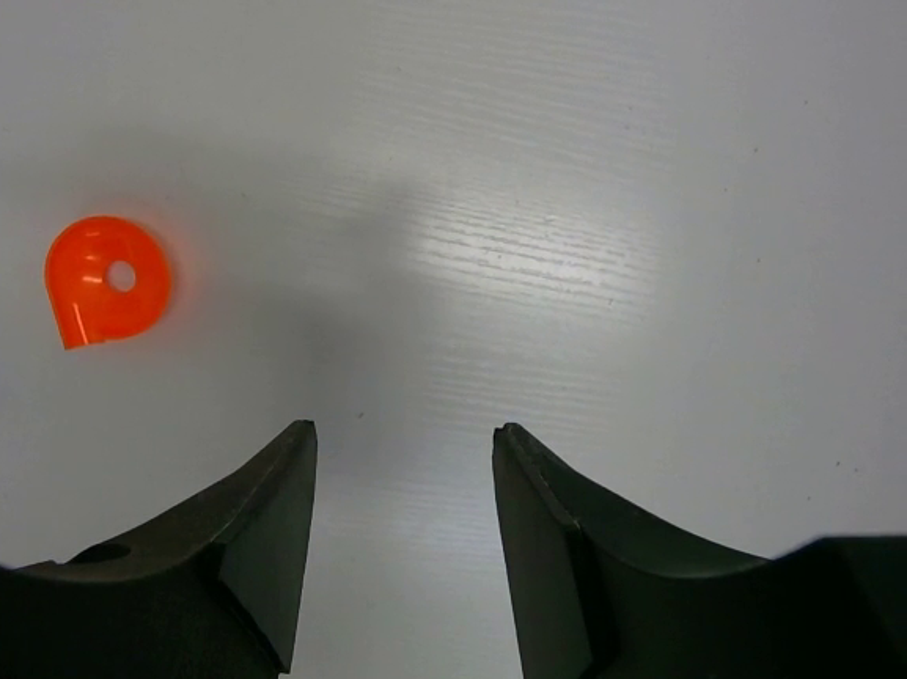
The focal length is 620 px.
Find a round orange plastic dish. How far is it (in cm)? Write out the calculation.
Location: (95, 311)
Opposite edges: (93, 218), (123, 338)
Size in the image = √((123 - 93)² + (338 - 218)²) = 124 px
Actual size ≈ 4.7 cm
Distance from the camera = focal length × actual size / size in the image = 620 × 4.7 / 124 = 23.5 cm
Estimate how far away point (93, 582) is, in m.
0.04
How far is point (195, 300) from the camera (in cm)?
25.5
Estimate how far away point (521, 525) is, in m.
0.11
